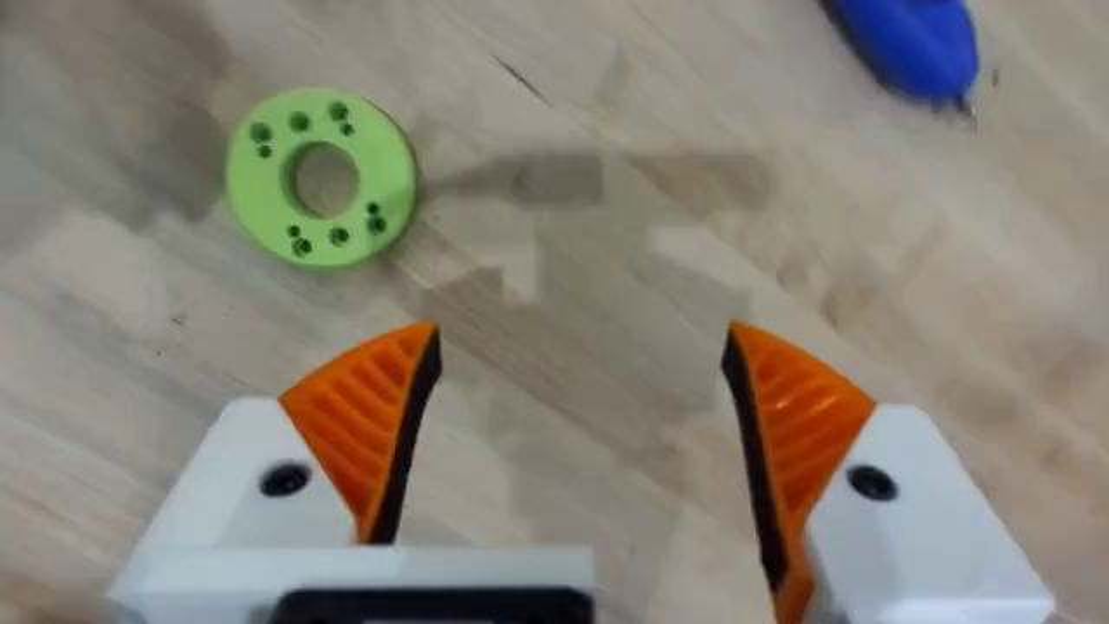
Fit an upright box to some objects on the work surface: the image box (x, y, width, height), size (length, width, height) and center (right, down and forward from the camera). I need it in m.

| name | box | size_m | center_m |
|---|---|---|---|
| green plastic ring | [227, 88, 189, 179] | [0.089, 0.085, 0.018] | [-0.115, -0.067, 0.321] |

